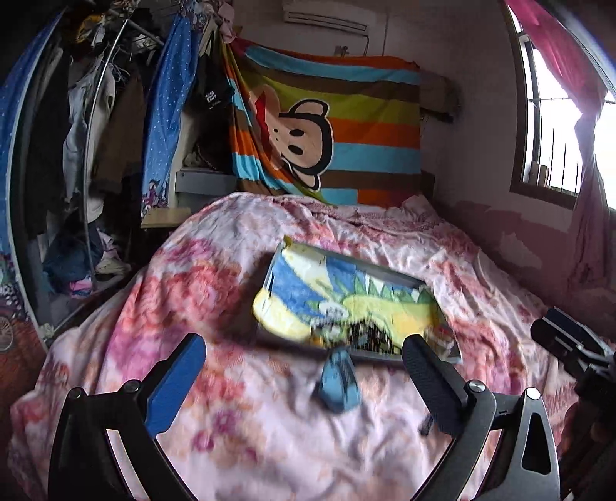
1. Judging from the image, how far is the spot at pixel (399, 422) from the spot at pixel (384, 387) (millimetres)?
They're about 59 millimetres apart.
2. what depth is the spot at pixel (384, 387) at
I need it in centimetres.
28.7 centimetres from the camera.
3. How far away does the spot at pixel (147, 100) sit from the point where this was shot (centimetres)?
The spot at pixel (147, 100) sits about 64.7 centimetres away.
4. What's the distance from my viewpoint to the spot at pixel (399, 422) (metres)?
0.236 metres, roughly.
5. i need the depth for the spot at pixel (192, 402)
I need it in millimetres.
Roughly 189 millimetres from the viewpoint.
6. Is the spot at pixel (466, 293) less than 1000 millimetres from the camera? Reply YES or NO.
YES
